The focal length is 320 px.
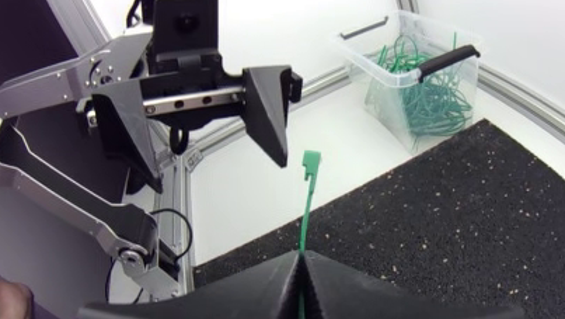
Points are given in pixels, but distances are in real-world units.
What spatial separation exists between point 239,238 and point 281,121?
0.40 metres

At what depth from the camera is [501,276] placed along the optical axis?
0.30 meters

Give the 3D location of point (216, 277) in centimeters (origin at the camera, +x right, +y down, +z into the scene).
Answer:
(-10.8, 18.8, 48.1)

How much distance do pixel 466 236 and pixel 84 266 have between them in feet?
5.80

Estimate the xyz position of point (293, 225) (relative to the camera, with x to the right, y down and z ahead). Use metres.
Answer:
(0.017, 0.105, 0.501)

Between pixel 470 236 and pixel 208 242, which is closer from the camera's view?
pixel 470 236

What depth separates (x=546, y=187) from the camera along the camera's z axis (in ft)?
1.14

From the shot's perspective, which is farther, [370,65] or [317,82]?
[317,82]

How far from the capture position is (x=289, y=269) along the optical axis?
0.08 meters

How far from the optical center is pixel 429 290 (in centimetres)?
33.1

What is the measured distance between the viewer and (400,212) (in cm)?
43.6

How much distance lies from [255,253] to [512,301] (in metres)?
0.38

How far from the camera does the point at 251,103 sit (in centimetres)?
20.8

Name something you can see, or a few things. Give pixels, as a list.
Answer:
- transparent bin (422, 77)
- tie (307, 204)

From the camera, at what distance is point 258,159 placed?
703mm

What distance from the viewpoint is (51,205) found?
13.83 inches

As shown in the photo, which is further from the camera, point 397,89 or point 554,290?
point 397,89

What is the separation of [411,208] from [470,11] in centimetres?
45.8
